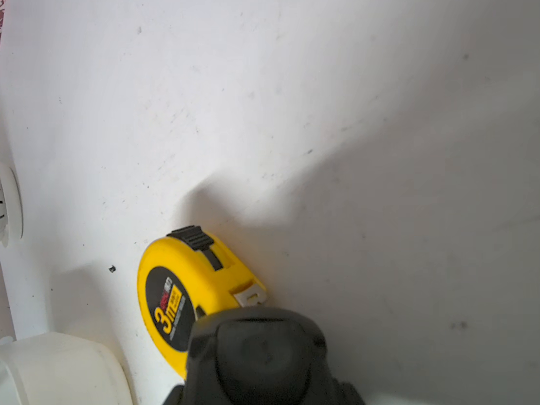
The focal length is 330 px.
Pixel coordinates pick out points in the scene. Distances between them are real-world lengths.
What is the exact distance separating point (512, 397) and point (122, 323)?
23.4 centimetres

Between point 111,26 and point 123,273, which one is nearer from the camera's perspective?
point 111,26

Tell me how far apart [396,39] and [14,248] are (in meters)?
0.618

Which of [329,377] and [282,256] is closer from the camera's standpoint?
[329,377]

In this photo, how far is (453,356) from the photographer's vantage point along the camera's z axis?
3.47 inches

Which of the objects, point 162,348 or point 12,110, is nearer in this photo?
point 162,348

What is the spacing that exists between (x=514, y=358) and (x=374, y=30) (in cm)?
8.5

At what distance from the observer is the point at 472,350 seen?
0.085 m

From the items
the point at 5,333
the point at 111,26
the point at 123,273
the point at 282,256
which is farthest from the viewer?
the point at 5,333

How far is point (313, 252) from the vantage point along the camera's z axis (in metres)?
0.114

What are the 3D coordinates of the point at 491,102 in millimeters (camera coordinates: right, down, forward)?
(50, -21, 77)

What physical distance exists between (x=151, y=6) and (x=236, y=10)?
0.066 metres

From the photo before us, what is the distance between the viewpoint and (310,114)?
0.357 ft

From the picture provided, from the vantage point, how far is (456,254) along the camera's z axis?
85 mm

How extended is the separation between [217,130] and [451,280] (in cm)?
10.0

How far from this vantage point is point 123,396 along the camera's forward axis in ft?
0.751

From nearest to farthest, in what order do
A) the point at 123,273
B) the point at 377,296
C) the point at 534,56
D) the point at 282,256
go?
the point at 534,56 < the point at 377,296 < the point at 282,256 < the point at 123,273

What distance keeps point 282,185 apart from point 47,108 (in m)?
0.289

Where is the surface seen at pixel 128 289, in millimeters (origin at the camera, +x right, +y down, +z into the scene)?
(-99, 57, 223)

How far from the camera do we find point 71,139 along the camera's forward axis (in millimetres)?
265

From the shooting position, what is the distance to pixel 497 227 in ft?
0.258

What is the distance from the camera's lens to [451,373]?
8.9 cm

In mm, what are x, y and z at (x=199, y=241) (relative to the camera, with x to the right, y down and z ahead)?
(-29, 15, 132)
